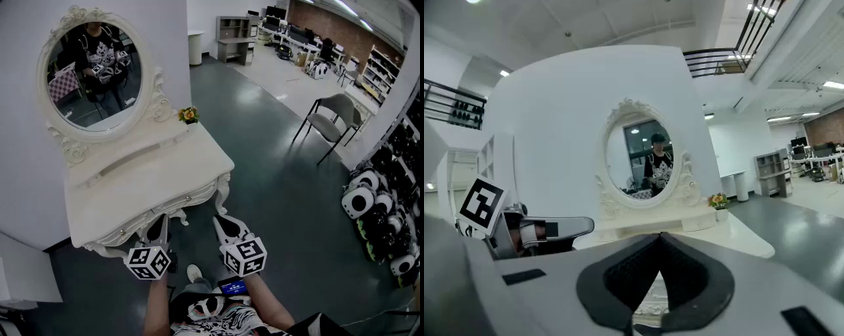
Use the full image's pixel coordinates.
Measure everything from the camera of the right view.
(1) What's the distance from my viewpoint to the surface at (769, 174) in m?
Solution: about 2.39 m
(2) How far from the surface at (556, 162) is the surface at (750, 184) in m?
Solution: about 4.13 m
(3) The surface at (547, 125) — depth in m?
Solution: about 0.93 m
